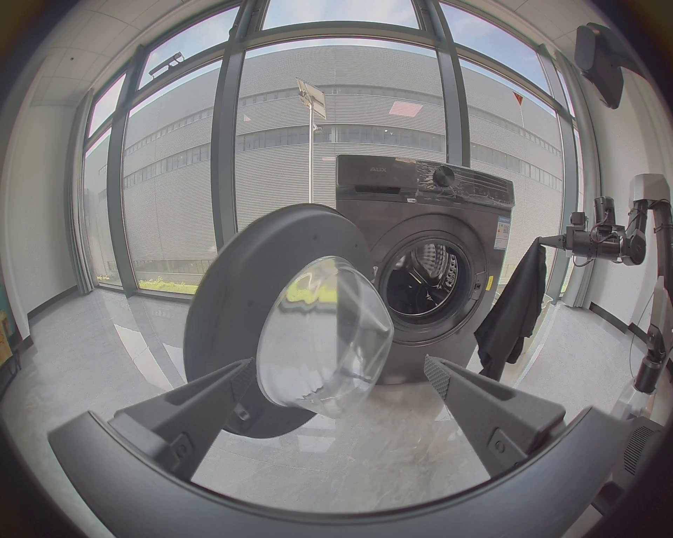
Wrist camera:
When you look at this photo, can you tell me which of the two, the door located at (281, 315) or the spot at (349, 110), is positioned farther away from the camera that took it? spot at (349, 110)
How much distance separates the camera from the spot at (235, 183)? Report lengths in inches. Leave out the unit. 42.5
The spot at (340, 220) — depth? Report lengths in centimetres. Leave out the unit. 31.4
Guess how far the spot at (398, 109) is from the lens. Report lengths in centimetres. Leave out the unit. 90.5
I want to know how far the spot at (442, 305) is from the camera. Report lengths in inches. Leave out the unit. 25.1
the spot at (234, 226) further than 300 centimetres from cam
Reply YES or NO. NO
